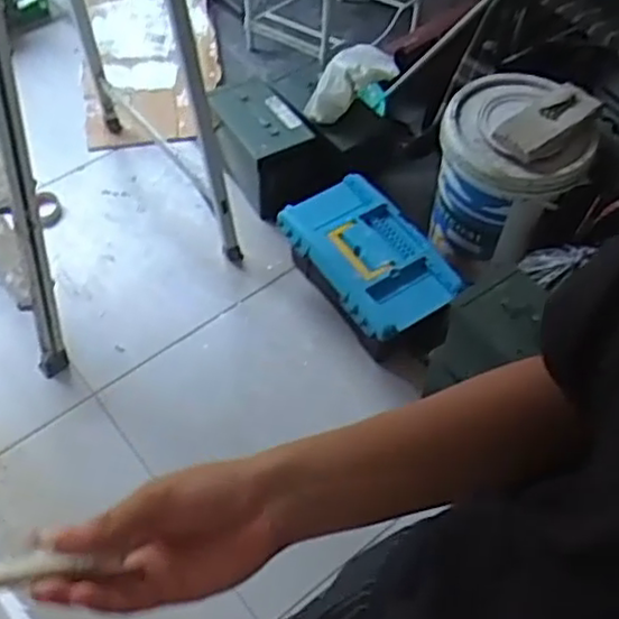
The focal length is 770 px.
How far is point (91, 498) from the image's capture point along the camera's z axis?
1.477 meters

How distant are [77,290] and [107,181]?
33.2 cm

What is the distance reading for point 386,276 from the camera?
63.01 inches

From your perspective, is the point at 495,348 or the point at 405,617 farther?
the point at 495,348

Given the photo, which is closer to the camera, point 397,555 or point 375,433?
point 375,433

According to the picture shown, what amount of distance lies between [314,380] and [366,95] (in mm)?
735

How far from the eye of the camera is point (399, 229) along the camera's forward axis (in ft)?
5.432

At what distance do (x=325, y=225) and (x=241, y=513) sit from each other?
4.192ft

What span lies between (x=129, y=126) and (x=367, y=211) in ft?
2.351

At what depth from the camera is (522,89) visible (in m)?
1.559

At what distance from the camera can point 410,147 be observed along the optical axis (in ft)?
5.885

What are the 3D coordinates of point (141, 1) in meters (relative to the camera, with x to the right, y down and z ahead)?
(-0.489, -0.897, 2.217)

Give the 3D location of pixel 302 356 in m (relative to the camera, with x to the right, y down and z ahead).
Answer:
(-0.016, 0.100, 1.653)

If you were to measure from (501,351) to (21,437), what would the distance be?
3.168 feet

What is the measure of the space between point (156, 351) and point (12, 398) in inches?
12.37

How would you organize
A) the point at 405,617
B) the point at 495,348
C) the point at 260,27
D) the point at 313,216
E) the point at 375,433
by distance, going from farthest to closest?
the point at 260,27
the point at 313,216
the point at 495,348
the point at 405,617
the point at 375,433

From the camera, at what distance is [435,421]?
18.01 inches

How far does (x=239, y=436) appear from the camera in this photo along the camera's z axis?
157.2 cm

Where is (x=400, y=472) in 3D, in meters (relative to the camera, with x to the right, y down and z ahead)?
(0.052, 0.093, 0.441)

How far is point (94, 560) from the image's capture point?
39.0cm

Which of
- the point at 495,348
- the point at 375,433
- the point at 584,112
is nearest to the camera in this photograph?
the point at 375,433

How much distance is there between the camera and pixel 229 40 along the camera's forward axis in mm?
2205

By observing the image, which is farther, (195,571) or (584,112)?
(584,112)
